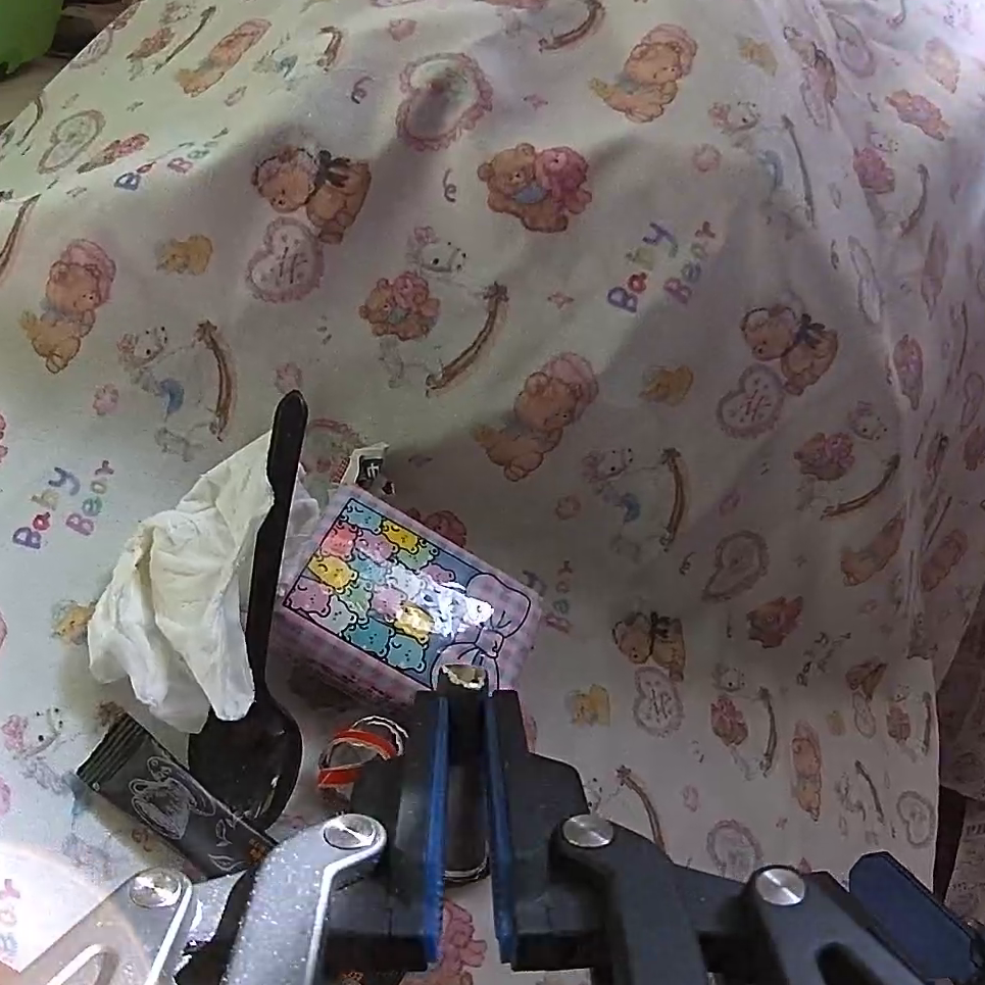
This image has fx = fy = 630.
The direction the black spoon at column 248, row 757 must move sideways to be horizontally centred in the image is right.
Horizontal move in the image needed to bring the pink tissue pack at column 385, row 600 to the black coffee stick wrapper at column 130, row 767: left.
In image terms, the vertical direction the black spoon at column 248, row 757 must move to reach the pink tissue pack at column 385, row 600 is up.
